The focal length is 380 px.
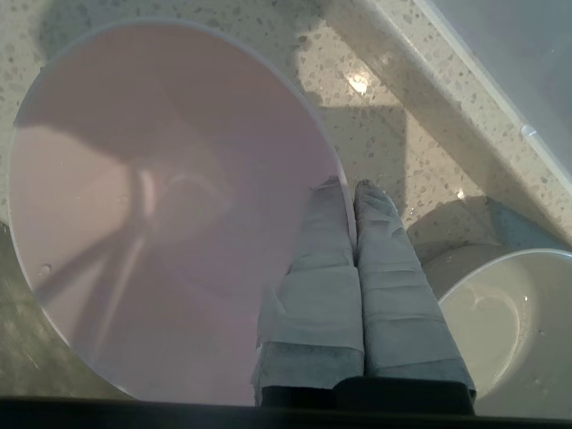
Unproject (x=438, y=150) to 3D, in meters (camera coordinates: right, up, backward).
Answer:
(0.080, 0.033, -0.195)

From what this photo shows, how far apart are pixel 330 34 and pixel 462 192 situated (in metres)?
0.106

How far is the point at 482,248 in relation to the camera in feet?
0.618

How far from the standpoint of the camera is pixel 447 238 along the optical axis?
0.669 feet

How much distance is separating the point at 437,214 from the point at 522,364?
0.110m

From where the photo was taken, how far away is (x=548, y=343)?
207 mm

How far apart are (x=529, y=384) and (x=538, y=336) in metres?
0.029

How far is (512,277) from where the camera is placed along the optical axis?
21.0cm

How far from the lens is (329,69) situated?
0.611 feet

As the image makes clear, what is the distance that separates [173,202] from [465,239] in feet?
0.505

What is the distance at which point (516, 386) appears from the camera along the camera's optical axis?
0.717 ft

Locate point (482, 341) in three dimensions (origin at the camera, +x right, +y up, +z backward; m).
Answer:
(0.117, -0.076, -0.219)

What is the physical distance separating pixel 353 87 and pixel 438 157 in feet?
0.188

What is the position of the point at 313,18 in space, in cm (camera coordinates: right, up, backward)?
(1.3, 9.3, -18.1)

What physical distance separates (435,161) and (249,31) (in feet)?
0.372

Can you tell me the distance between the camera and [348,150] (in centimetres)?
19.5

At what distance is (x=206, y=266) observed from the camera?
17.4cm

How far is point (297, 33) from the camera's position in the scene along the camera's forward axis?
18.2cm
